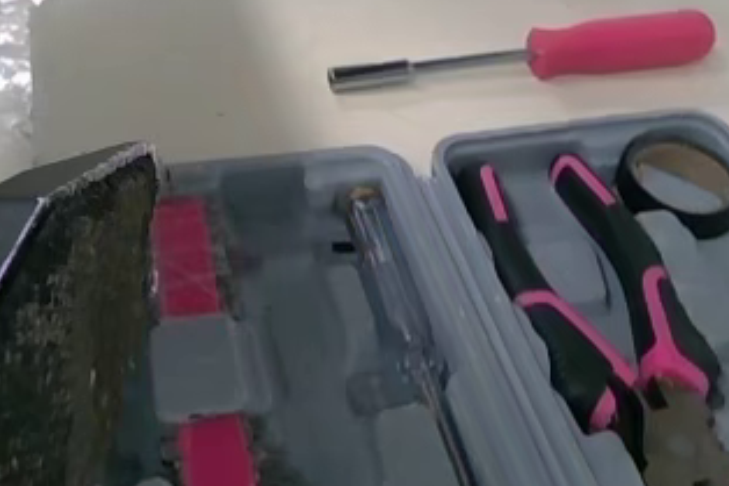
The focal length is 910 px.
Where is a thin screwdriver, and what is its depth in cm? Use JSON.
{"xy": [618, 45], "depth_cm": 36.8}
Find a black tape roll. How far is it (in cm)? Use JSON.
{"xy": [669, 152], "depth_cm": 31.7}
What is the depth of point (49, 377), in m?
0.070
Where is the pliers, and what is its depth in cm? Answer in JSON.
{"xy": [648, 401], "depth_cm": 24.0}
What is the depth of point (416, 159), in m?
0.325
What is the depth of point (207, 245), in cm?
26.6
